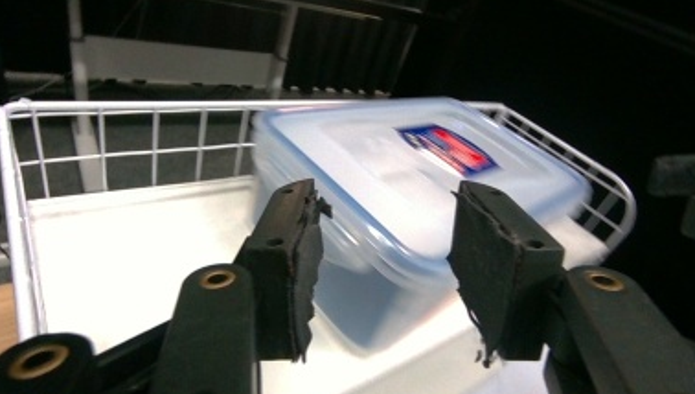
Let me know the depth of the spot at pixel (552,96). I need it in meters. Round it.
1.08 m

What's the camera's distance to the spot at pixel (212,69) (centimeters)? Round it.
167 cm

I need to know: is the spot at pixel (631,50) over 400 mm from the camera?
Yes

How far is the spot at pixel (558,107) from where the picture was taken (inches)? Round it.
42 in

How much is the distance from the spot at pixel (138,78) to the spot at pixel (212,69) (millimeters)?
289 mm

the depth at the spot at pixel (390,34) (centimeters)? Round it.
248 cm

